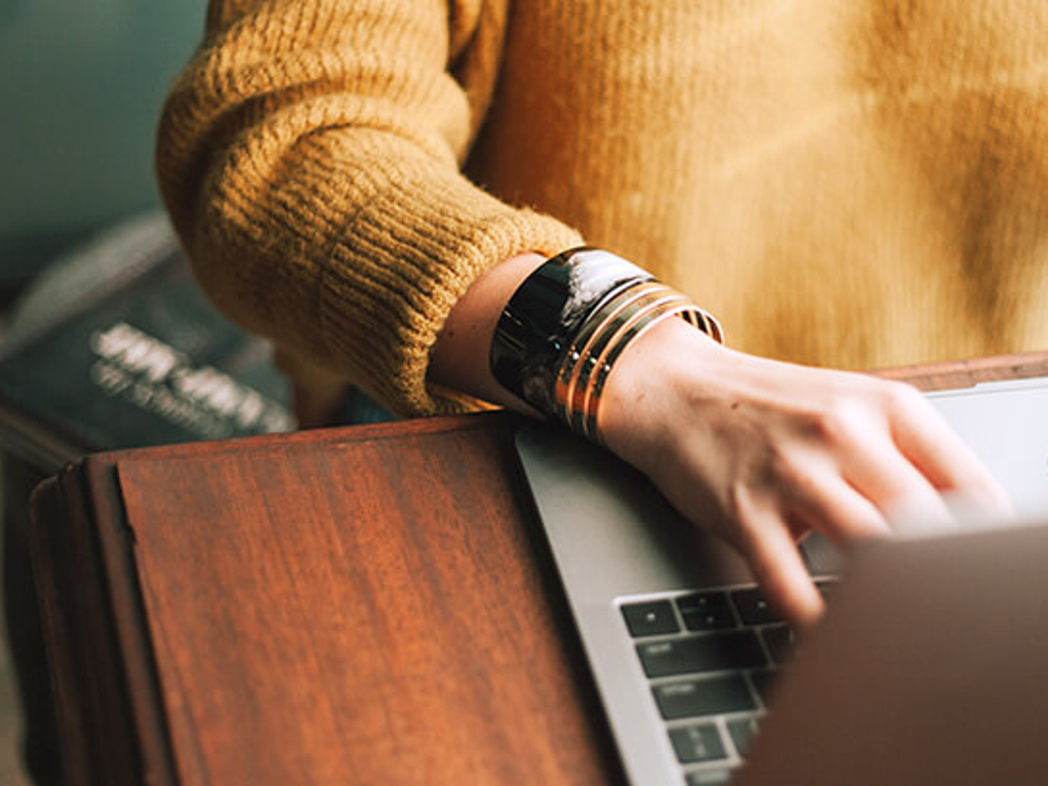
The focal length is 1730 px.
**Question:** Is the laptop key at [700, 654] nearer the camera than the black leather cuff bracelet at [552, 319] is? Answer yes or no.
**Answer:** Yes

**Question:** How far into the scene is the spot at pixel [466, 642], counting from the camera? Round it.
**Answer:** 0.50 meters

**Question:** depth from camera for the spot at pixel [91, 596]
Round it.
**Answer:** 0.51 meters

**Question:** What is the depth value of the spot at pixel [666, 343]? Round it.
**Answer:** 0.59 meters

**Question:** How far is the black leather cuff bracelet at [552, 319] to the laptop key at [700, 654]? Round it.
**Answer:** 0.14 meters

